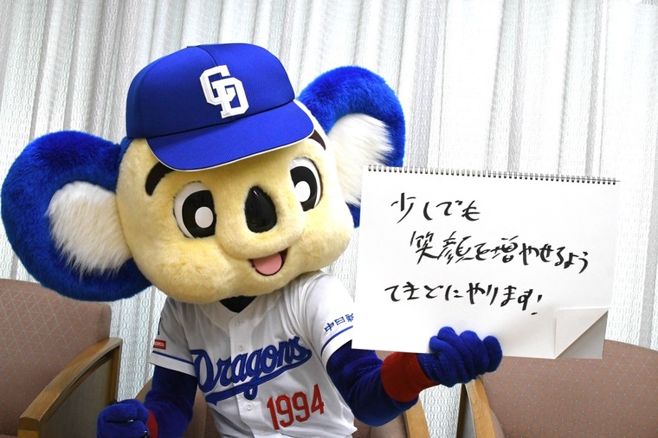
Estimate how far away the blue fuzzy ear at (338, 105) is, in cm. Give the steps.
Edges: (297, 96), (405, 152)
Physical size ≈ 25.7 cm
Size in pixels = √((405 − 297)² + (152 − 96)²) = 122 px
Focal length ≈ 770 px
Distance = focal length × physical size / size in pixels = 770 × 25.7 / 122 = 162.2 cm
